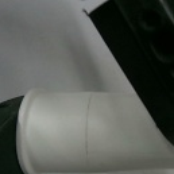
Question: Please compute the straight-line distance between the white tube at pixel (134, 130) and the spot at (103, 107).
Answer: 0.4 in

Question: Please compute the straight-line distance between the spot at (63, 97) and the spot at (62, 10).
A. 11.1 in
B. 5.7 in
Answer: B.

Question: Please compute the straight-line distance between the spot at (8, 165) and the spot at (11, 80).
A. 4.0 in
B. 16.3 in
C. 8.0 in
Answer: A.

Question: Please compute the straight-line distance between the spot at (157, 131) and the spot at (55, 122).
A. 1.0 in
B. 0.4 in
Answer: A.

